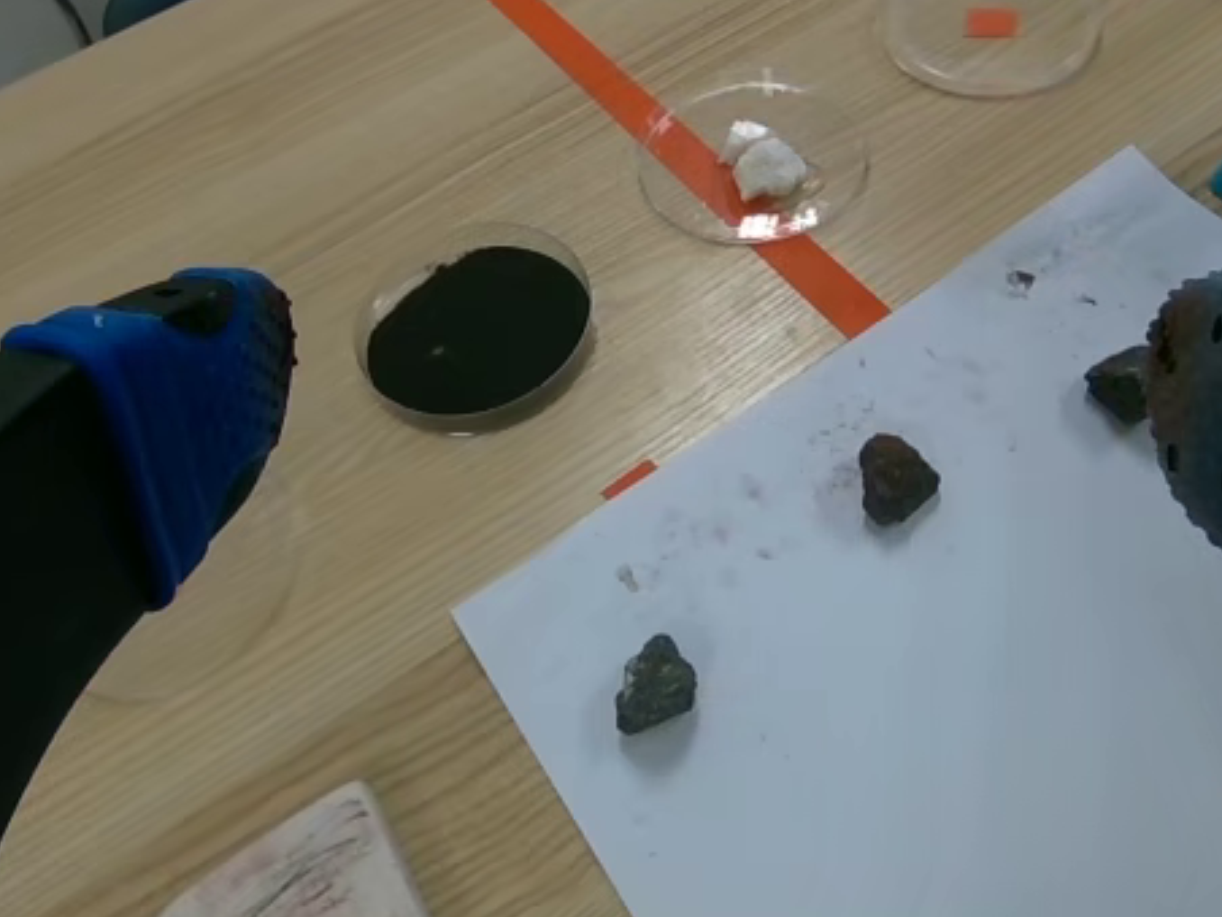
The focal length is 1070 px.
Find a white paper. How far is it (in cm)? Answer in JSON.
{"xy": [1015, 718], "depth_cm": 28.9}
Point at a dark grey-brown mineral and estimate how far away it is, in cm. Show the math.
Location: (655, 693)
Edges: (617, 701), (687, 666)
Size in pixels = √((687 - 617)² + (701 - 666)²) = 78 px
True size ≈ 2.2 cm
Distance from the camera = focal length · true size / size in pixels = 1070 · 2.2 / 78 = 30.2 cm
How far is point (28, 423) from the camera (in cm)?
7.6
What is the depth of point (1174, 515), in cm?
31.7
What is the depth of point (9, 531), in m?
0.074
